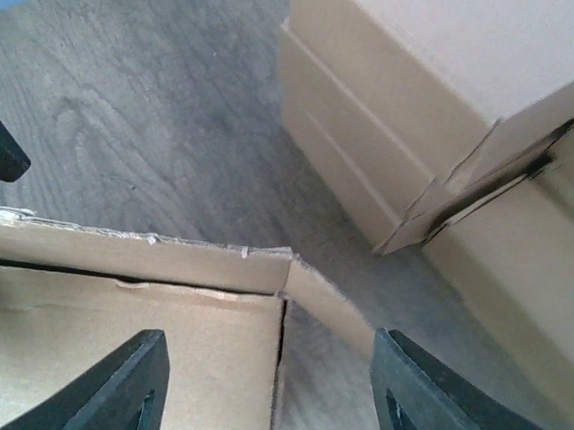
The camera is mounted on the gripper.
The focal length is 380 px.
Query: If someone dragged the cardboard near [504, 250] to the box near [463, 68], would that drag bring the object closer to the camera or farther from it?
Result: closer
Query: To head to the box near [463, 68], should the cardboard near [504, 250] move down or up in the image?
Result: up
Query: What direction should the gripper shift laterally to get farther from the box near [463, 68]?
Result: left
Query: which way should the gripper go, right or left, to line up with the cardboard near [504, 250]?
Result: right
